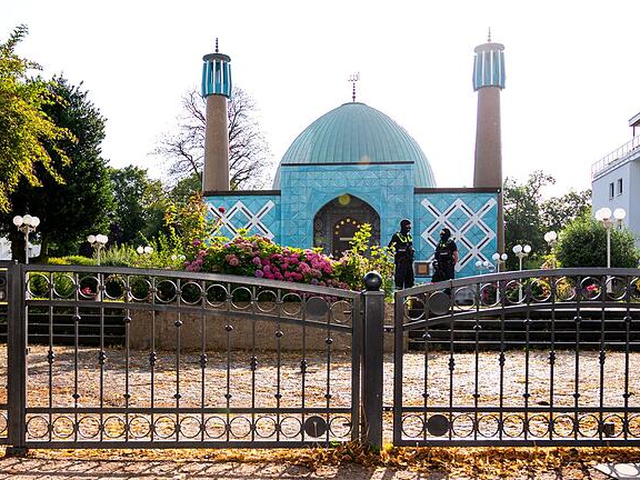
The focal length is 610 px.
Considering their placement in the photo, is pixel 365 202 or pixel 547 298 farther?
pixel 365 202

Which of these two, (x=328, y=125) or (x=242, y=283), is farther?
(x=328, y=125)

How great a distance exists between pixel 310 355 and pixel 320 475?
5.85 m

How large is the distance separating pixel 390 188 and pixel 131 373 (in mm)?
19718

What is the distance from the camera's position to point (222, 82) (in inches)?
1208

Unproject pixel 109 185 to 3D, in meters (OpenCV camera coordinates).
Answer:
(-10.30, -2.70, 30.59)

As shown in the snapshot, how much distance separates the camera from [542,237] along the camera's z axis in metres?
48.3

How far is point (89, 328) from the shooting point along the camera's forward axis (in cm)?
1148

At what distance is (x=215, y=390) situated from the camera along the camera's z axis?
6687mm

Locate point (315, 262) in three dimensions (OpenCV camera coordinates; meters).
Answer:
(-0.09, 0.41, 11.18)

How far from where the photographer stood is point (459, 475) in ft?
12.7

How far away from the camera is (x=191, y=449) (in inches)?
175

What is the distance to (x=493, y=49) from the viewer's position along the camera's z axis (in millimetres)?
29620

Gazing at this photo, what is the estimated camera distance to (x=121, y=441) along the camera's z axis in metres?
4.30

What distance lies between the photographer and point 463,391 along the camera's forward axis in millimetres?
6614

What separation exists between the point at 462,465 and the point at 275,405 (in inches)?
90.7

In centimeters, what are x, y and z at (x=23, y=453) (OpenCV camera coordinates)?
(-206, 149, 437)

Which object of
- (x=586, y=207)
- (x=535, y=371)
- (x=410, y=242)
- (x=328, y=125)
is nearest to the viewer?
(x=535, y=371)

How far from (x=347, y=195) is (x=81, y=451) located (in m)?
23.1

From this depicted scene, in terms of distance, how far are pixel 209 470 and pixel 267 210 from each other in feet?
77.2

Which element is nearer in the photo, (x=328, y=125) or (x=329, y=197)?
(x=329, y=197)

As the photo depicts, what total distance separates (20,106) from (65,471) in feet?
32.9

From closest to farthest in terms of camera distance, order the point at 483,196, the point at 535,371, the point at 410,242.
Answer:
the point at 535,371 → the point at 410,242 → the point at 483,196
